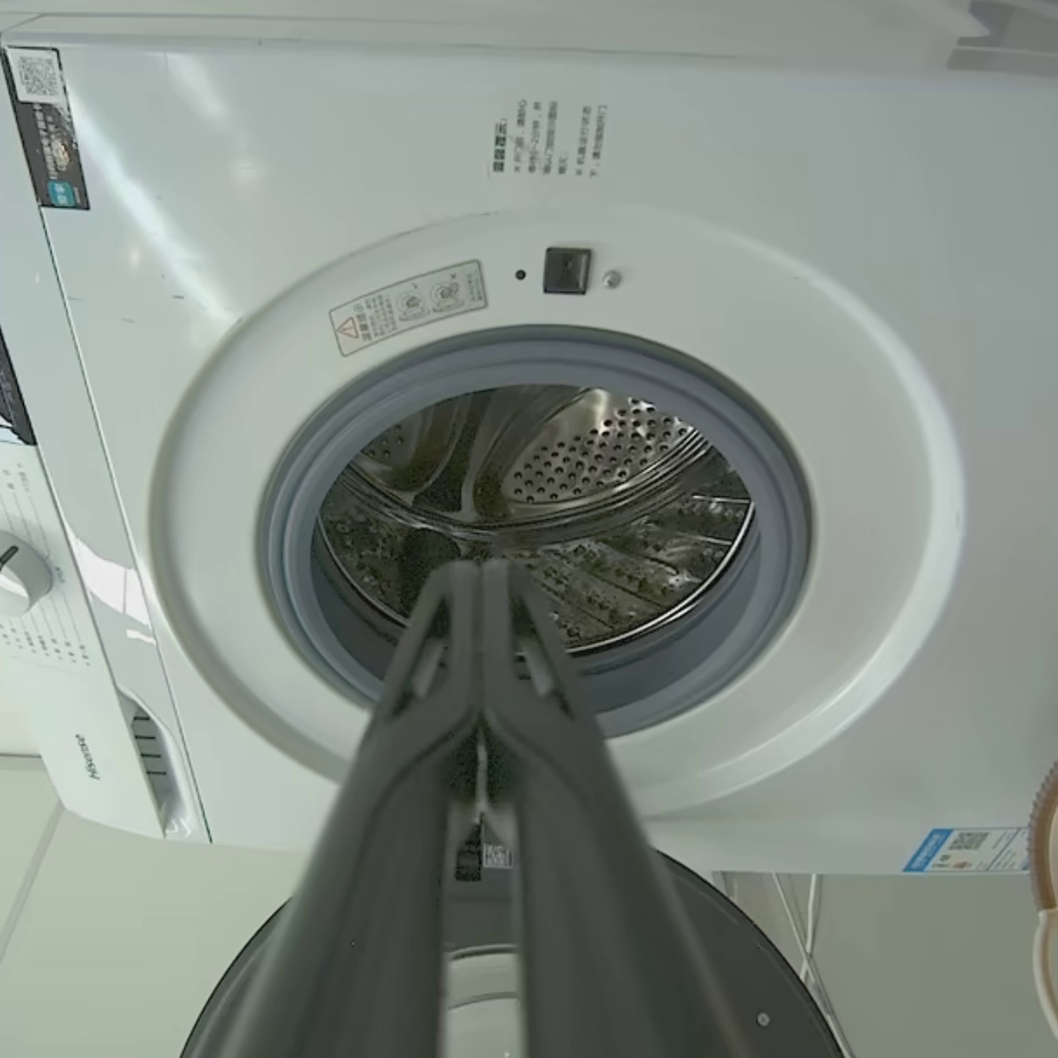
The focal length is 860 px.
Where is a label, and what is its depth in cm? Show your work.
Position in the image: (432, 295)
Opposite edges: (334, 332), (483, 280)
Apparent size = √((483 − 334)² + (332 − 280)²) = 158 px
True size ≈ 8.0 cm
Depth = focal length × true size ÷ apparent size = 860 × 8.0 ÷ 158 = 43.5 cm
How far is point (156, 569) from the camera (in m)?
0.526
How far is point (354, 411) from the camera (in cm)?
46.5
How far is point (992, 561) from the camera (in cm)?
49.9
